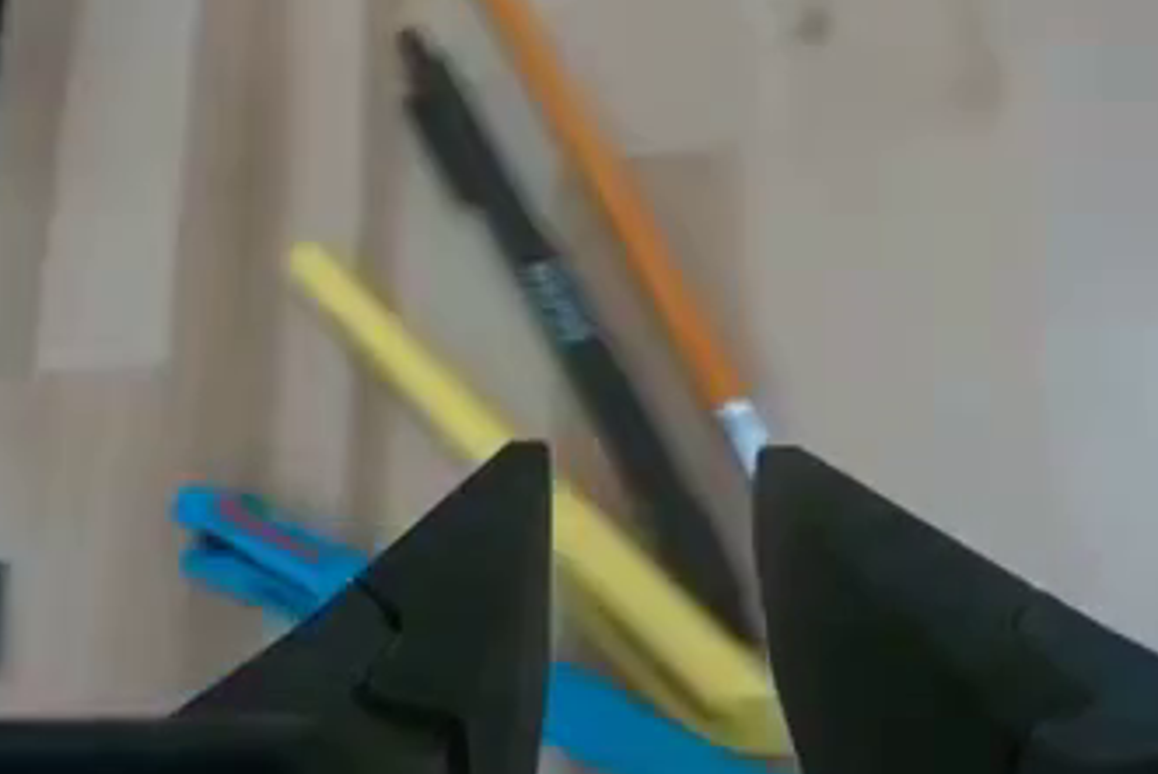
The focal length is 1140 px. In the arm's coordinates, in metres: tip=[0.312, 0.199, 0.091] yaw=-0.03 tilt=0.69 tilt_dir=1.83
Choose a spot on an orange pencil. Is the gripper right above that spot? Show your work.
Orange pencil: pixel (561, 96)
Where the gripper would land: (738, 565)
Gap right in the image ≈ -0.033 m
Gap up in the image ≈ 0.097 m
Image right, in the arm's axes = (cos(yaw), sin(yaw)) = (cos(-0.03), sin(-0.03)) = (1.000, -0.030)
Image up, in the arm's axes = (-sin(yaw), cos(yaw)) = (0.030, 1.000)
Move = gap right · image right + gap up · image up = -0.033 · (1.000, -0.030) + 0.097 · (0.030, 1.000) = (-0.030, 0.098) m
Goal = tip + move = (0.312, 0.199) + (-0.030, 0.098) = (0.282, 0.297) m
Length of the move = √((-0.030)² + 0.098²) = 0.102 m
Lined up (within 0.02 m)? 0.102 ≥ 0.02, so no
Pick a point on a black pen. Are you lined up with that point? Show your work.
Black pen: pixel (561, 320)
Where the gripper would land: (738, 565)
Gap right in the image ≈ -0.031 m
Gap up in the image ≈ 0.046 m
Image right, in the arm's axes = (cos(yaw), sin(yaw)) = (cos(-0.03), sin(-0.03)) = (1.000, -0.030)
Image up, in the arm's axes = (-sin(yaw), cos(yaw)) = (0.030, 1.000)
Move = gap right · image right + gap up · image up = -0.031 · (1.000, -0.030) + 0.046 · (0.030, 1.000) = (-0.030, 0.047) m
Goal = tip + move = (0.312, 0.199) + (-0.030, 0.047) = (0.282, 0.246) m
Length of the move = √((-0.030)² + 0.047²) = 0.056 m
Lined up (within 0.02 m)? 0.056 ≥ 0.02, so no
